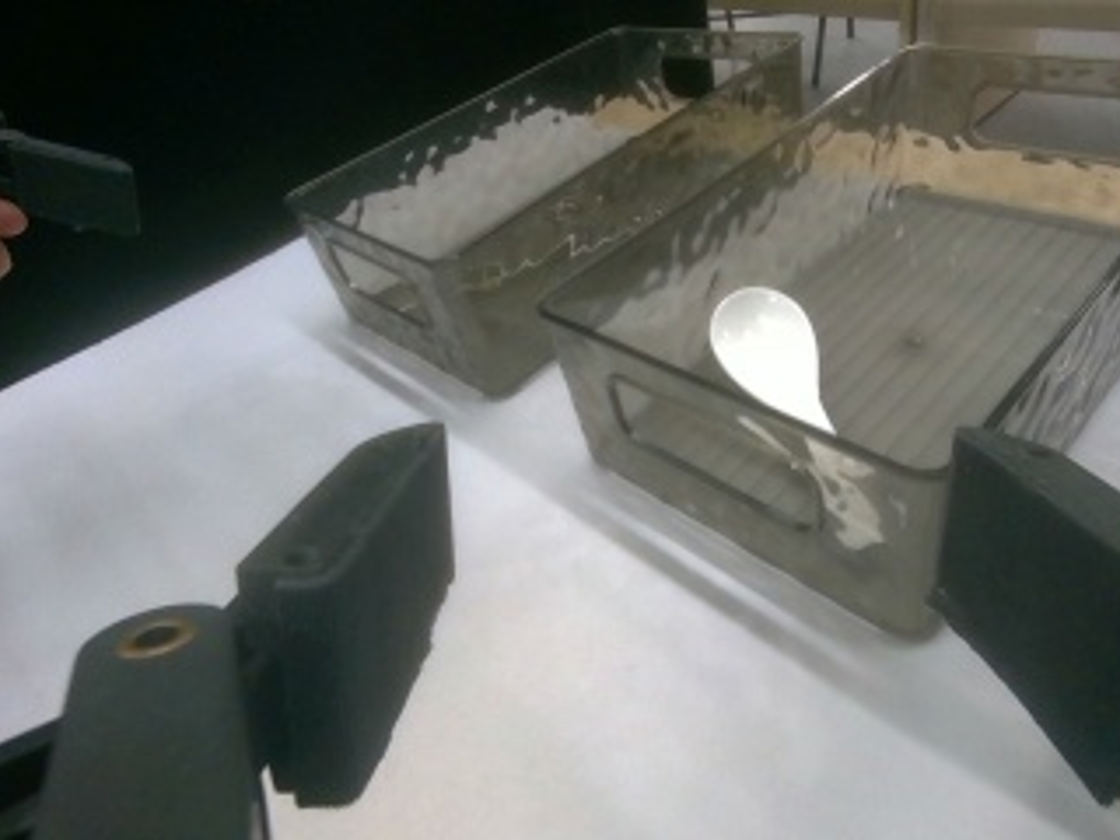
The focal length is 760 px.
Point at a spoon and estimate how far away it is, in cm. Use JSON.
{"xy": [764, 341], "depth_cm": 31.8}
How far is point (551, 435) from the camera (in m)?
0.33
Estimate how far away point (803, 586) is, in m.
0.25
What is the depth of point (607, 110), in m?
0.53
